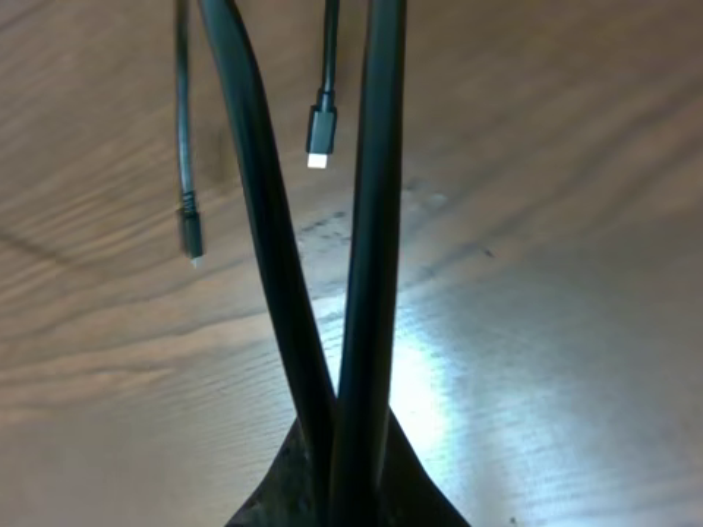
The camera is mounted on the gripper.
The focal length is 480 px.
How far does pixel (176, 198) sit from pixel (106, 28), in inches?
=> 3.3
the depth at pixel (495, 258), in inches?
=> 9.0
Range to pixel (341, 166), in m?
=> 0.223
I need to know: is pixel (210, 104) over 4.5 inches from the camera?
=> yes
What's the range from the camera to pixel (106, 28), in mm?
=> 214
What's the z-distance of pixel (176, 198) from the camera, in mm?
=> 239
